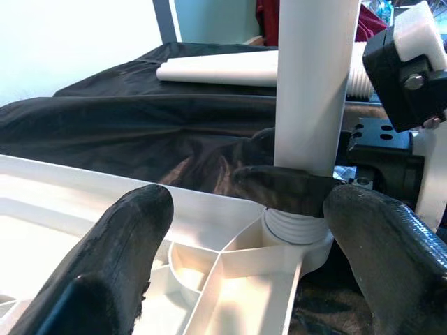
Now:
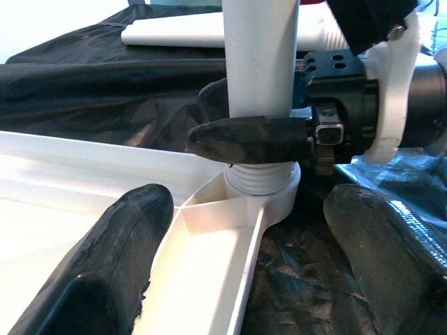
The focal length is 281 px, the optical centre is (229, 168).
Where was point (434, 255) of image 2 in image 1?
on the gripper
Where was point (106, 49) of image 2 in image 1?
[142, 84]
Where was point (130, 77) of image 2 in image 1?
[166, 114]
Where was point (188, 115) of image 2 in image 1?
[220, 153]
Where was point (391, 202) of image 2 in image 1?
on the gripper
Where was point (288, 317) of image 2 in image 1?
out of view
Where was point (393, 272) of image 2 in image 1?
on the gripper
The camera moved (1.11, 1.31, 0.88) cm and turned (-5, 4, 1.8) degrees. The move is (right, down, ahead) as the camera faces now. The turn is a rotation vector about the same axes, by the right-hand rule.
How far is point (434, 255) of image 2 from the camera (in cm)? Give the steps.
Same point in image 1: it moves with the camera, so can't triangulate
Depth by eye ≈ 5.9 cm
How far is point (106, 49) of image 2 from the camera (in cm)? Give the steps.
Same point in image 1: (142, 84)
Lens distortion: small
Without the rotation = (142, 84) rotated by (5, -4, -1.8) degrees = (114, 57)
Shift in x = 114 − 106 = 8 px, too small to triangulate
Depth by eye ≈ 46.0 cm
